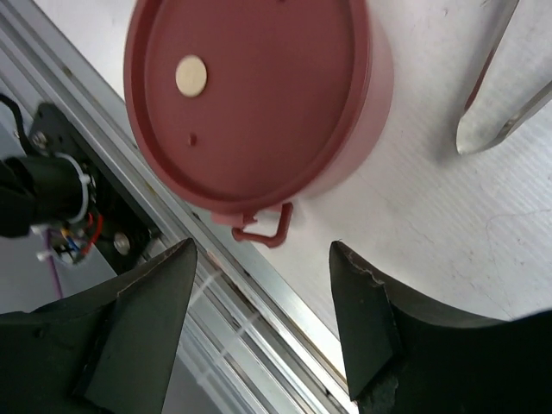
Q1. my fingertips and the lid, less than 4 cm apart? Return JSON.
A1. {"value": false}

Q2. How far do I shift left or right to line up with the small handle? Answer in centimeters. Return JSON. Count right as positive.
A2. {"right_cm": 0.5}

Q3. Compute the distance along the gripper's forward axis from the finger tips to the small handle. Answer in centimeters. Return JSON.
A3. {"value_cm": 3.9}

